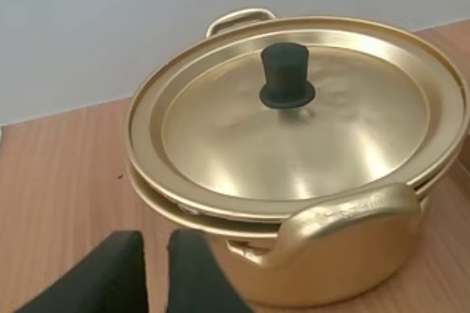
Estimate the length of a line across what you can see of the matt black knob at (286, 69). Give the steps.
True size ≈ 3.2 cm
Opposite edges: (286, 43), (286, 108)
Size in the image = 108 - 43 = 65 px
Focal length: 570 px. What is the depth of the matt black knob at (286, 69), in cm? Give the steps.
Depth = focal length * true size / size in the image = 570 * 3.2 / 65 = 28.1 cm
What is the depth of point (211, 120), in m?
0.289
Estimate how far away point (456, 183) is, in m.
0.333
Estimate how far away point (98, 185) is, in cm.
39.5
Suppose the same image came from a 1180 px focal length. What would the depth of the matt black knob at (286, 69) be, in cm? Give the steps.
Depth = focal length * true size / size in the image = 1180 * 3.2 / 65 = 58.1 cm
